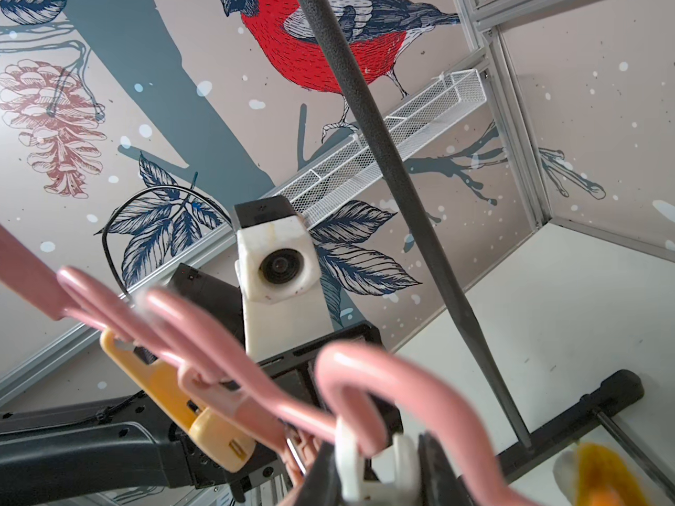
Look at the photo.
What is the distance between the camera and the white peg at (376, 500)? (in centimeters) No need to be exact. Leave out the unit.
8
